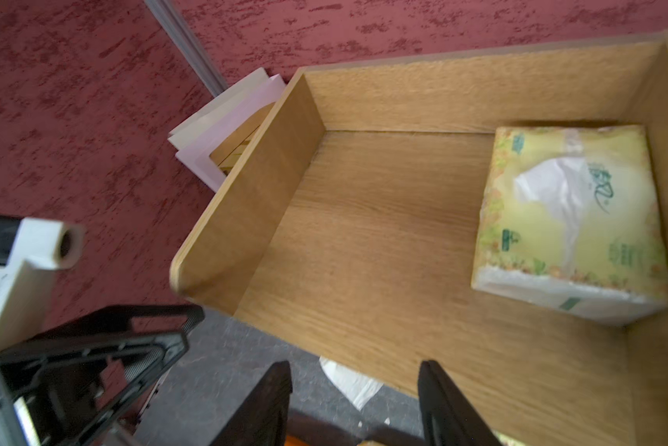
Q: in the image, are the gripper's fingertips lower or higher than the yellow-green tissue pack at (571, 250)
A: In the image, the gripper's fingertips appear lower than the yellow-green tissue pack at (571, 250).
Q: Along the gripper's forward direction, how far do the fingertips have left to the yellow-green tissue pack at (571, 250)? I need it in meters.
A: 0.074 meters along the approach axis.
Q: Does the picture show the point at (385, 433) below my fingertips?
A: Yes.
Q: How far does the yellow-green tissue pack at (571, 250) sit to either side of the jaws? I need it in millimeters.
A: Maybe 132 millimeters to the right.
